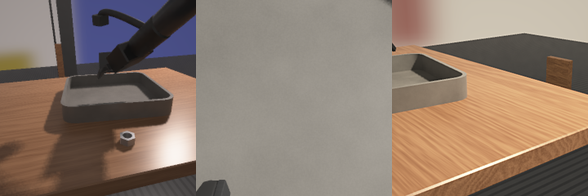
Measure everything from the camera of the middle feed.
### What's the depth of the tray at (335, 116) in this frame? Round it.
0.19 m

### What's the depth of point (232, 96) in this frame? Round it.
0.19 m

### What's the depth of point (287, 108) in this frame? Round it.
0.19 m

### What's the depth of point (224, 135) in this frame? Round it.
0.19 m

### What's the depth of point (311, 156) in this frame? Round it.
0.19 m

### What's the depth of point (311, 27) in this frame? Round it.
0.20 m

